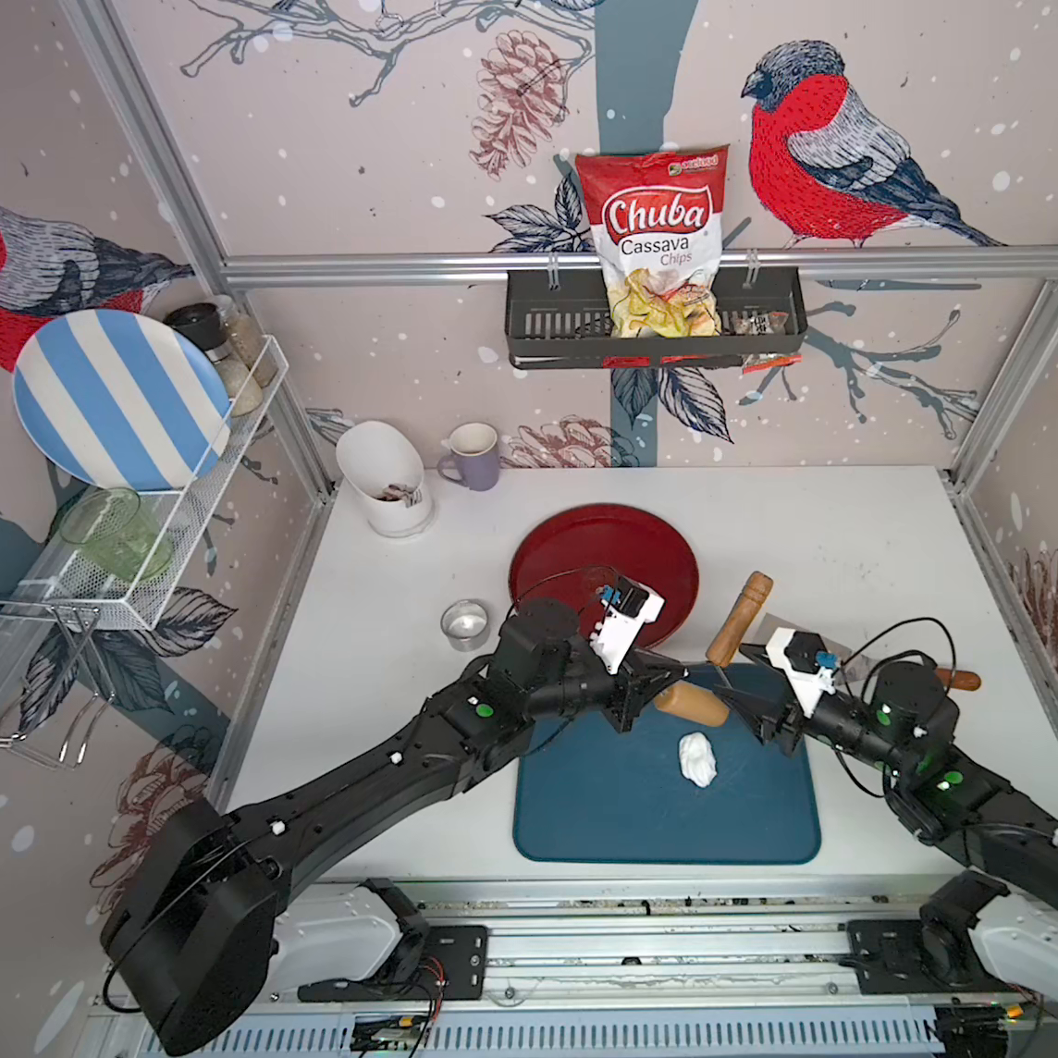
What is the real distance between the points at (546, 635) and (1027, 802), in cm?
44.0
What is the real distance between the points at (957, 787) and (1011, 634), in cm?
54.4
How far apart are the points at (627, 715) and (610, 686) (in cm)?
3.3
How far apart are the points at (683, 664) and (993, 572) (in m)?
0.70
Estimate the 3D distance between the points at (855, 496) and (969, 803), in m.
0.70
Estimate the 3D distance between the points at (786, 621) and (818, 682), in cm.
39.0
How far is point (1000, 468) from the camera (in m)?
1.18
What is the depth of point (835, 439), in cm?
124.8
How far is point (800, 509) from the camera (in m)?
1.20
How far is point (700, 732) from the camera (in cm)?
89.8
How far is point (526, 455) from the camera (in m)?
1.25
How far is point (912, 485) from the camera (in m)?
1.23
